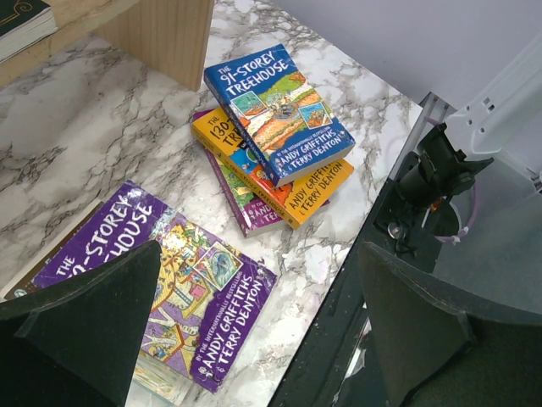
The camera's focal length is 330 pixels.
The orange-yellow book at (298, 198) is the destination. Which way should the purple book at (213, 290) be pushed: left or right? Right.
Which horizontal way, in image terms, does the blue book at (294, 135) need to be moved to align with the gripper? Left.
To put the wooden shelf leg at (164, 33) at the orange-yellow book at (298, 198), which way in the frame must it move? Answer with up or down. Down.
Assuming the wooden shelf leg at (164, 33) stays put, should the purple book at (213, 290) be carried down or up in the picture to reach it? Up.
